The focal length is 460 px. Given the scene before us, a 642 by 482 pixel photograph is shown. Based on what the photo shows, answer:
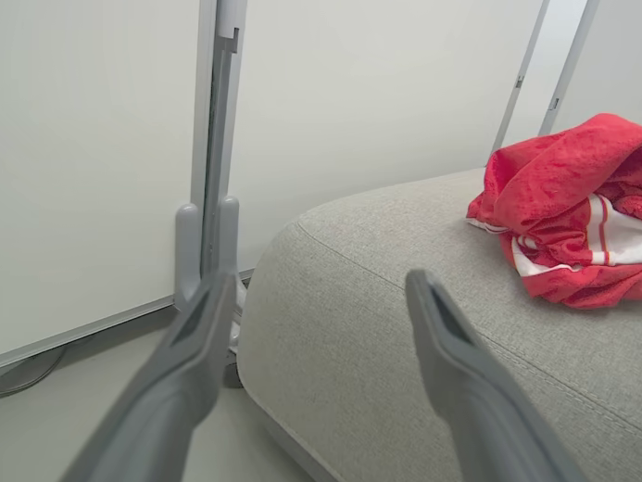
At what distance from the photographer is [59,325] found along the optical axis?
63.3 cm

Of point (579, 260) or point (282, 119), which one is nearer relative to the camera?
point (579, 260)

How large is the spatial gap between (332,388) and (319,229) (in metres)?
0.163

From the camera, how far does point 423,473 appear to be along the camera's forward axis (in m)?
0.365

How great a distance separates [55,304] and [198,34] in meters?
0.414

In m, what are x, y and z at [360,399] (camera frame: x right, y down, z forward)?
(0.037, 0.145, 0.403)

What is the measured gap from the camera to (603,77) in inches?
47.97

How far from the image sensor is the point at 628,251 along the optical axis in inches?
13.60

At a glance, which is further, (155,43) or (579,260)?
(155,43)

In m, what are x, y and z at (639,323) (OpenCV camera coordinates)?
(0.251, 0.066, 0.341)

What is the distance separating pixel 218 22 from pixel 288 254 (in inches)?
14.48

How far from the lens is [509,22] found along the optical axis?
117.8 centimetres

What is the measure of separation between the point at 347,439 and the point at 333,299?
136mm

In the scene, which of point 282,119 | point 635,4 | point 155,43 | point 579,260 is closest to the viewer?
point 579,260

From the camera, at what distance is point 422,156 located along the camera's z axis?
1.167m

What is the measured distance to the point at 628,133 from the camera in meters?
0.338

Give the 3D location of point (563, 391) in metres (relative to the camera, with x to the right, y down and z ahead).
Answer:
(0.169, 0.105, 0.303)

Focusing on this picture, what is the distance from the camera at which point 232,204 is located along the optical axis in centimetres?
77.1

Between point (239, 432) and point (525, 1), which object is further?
point (525, 1)

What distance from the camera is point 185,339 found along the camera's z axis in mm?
82

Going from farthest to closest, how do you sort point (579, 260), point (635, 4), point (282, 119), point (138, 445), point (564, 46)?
1. point (564, 46)
2. point (635, 4)
3. point (282, 119)
4. point (579, 260)
5. point (138, 445)

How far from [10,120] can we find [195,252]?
0.331 meters

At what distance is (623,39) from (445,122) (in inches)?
20.66
